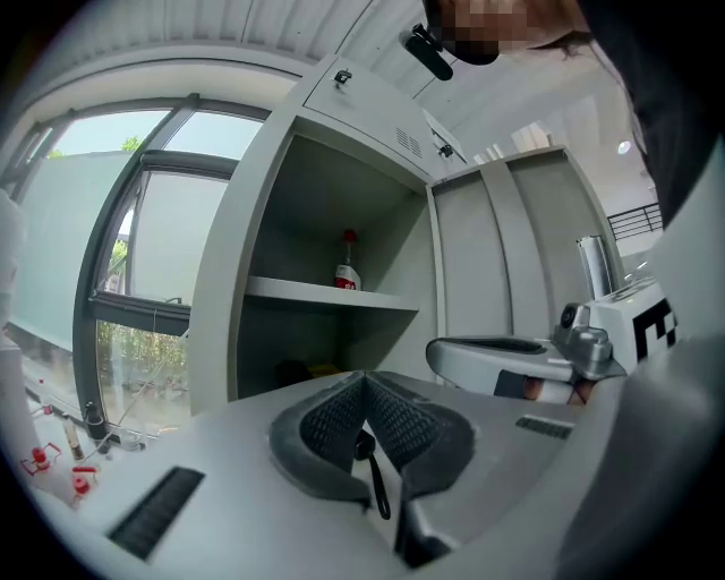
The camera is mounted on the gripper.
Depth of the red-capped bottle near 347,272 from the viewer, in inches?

around 17.8in

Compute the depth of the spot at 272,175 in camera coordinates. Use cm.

around 14.6cm

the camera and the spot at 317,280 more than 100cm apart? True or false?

false

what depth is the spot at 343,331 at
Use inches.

around 21.0in

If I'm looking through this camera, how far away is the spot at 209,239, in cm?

around 10.1cm

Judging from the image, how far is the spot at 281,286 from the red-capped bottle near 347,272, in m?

around 0.277m

